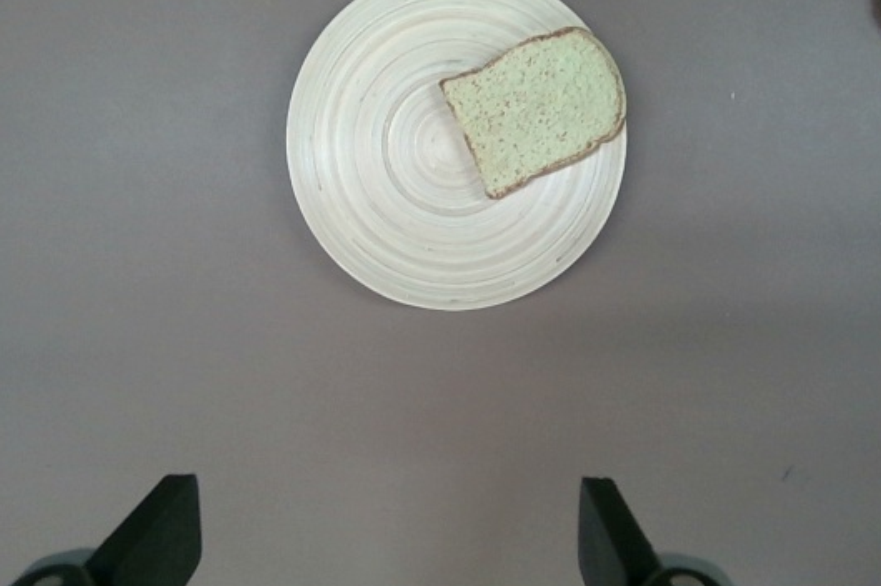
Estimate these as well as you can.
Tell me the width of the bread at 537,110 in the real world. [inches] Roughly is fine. 6
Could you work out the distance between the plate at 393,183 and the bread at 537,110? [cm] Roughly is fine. 15
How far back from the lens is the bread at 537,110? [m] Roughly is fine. 0.56
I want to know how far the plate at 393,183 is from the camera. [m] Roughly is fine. 0.61
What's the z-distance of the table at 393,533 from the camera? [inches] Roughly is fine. 27
